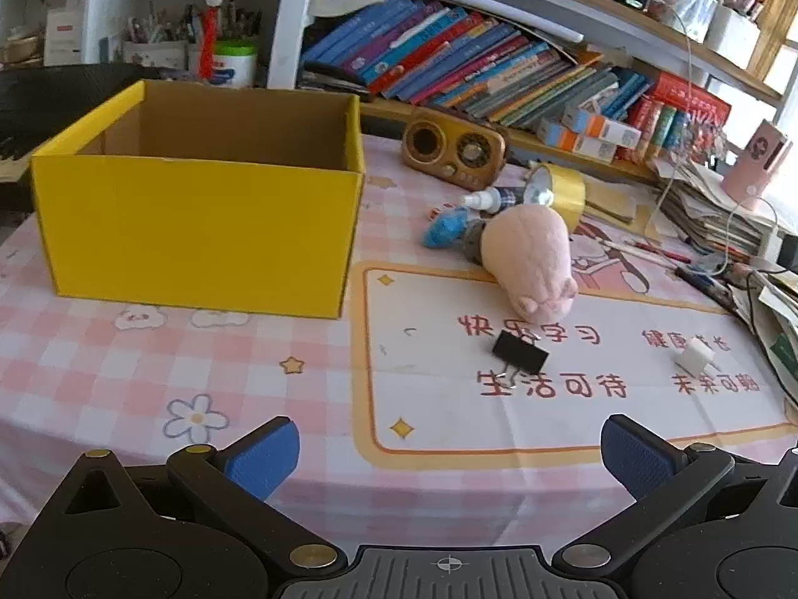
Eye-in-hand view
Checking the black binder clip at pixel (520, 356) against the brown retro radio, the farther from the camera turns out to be the brown retro radio.
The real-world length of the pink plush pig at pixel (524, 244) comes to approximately 106 mm.
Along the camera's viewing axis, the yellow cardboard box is 253 mm out.
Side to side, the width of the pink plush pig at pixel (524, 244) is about 71 mm.
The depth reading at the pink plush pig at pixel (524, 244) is 386 mm.
